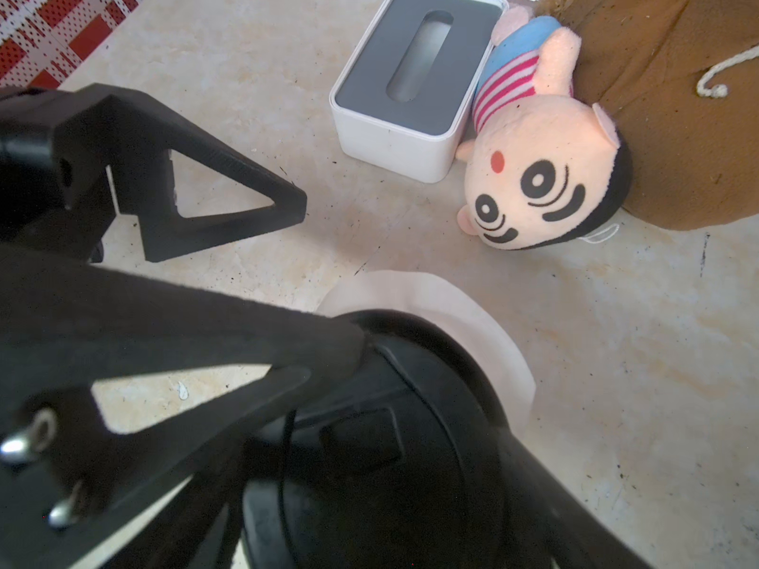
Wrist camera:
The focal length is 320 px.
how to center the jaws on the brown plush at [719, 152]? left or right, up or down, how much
You point straight at the brown plush at [719, 152] after moving 23.7 cm to the right and 6.4 cm up.
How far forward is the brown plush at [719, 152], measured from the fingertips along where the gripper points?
The brown plush at [719, 152] lies ahead of the gripper tips, along the gripper axis, by 16.6 cm.
